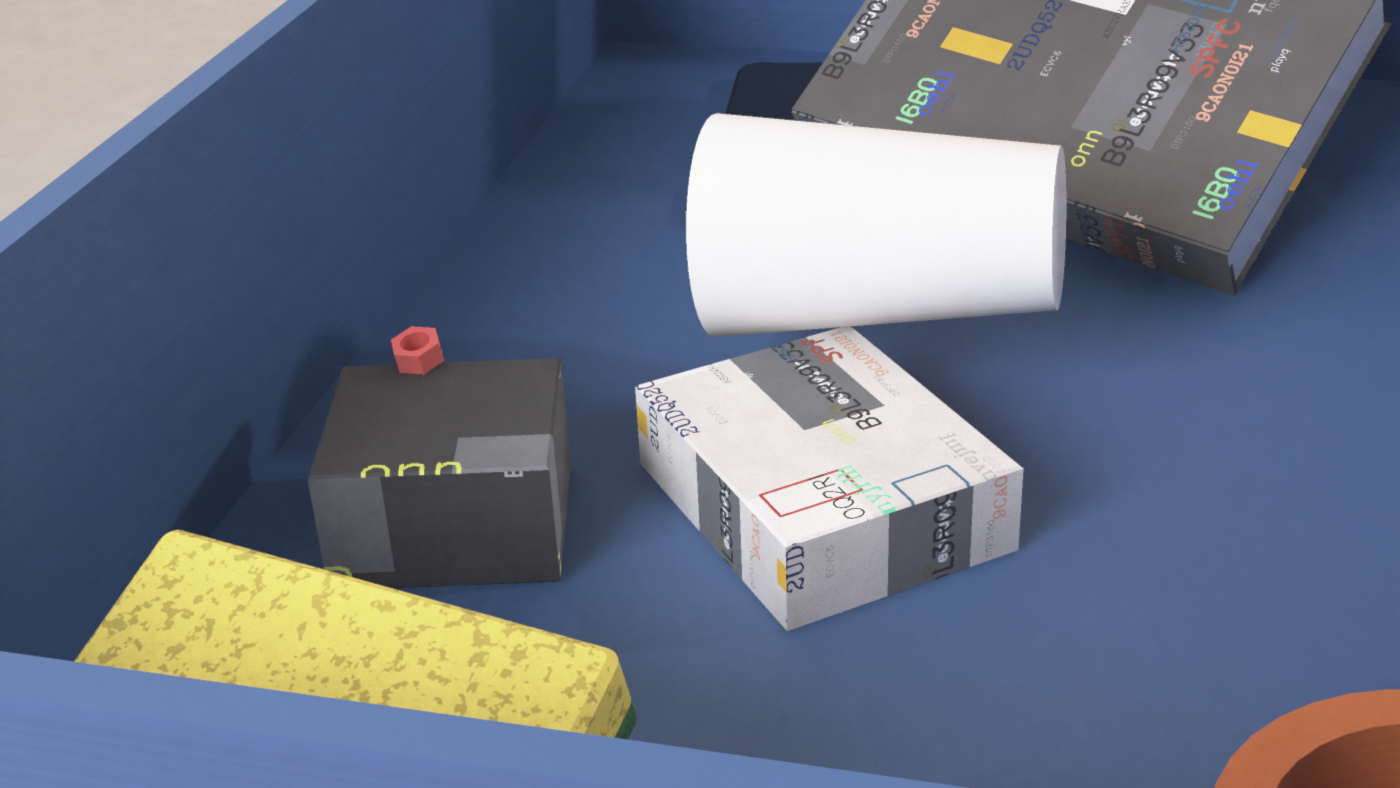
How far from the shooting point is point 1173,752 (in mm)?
421

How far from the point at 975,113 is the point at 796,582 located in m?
0.25

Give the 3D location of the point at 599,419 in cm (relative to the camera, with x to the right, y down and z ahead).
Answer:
(-3.1, 0.8, 55.7)

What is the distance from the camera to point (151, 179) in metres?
0.46

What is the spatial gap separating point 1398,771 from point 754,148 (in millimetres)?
248

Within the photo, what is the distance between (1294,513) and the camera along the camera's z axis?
0.50 m

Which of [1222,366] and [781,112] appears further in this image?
[781,112]

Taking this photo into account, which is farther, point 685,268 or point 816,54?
point 816,54

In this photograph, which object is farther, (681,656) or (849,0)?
(849,0)

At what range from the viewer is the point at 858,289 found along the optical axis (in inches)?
20.29

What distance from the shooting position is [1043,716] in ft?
1.42

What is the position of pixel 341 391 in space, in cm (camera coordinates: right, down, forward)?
(-10.0, -0.1, 50.4)

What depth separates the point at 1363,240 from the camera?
2.096 ft

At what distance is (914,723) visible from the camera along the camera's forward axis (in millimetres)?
433

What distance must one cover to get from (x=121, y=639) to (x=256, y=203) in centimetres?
17.9

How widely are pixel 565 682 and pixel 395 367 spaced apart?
18.3 centimetres

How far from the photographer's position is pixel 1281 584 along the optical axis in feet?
1.55
